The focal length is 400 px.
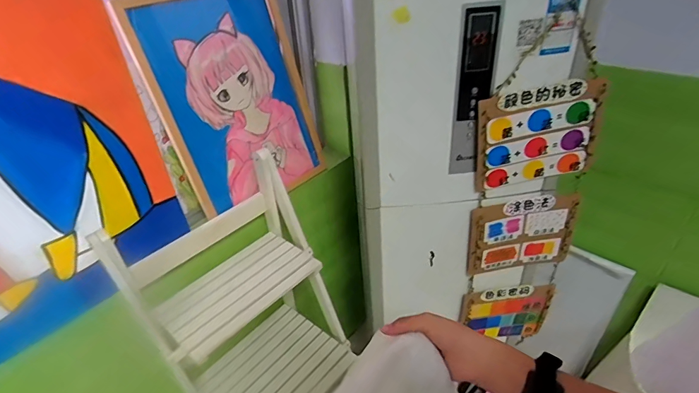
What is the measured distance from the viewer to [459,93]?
2.890 ft

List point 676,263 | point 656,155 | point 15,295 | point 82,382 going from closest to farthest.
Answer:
point 15,295 < point 82,382 < point 656,155 < point 676,263

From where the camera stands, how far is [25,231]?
2.398 feet

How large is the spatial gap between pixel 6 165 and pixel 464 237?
1025 millimetres

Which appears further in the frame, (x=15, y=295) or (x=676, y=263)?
(x=676, y=263)

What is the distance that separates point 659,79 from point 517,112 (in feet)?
1.932

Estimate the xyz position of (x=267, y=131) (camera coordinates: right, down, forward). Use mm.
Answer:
(-241, -189, 1167)

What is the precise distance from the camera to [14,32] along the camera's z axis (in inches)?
25.00

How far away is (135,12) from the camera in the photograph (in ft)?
2.797

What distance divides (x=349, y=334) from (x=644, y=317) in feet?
3.548

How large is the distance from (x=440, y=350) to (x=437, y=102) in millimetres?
574

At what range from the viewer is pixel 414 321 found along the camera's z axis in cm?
46.9

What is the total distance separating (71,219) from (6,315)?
0.204 metres

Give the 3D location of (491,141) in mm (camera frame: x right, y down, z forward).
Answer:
(342, -131, 957)

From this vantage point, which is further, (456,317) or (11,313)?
(456,317)

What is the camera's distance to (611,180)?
131.7 centimetres

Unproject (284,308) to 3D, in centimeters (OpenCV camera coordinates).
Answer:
(-21.3, 36.9, 131.4)

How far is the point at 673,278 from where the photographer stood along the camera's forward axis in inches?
58.34

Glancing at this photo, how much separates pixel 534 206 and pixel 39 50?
115.6cm

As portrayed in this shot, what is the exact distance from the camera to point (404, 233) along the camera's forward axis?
1.093 metres

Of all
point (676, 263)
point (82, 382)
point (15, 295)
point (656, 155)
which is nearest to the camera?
point (15, 295)

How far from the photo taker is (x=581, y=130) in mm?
1028

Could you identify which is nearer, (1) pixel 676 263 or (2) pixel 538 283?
(2) pixel 538 283
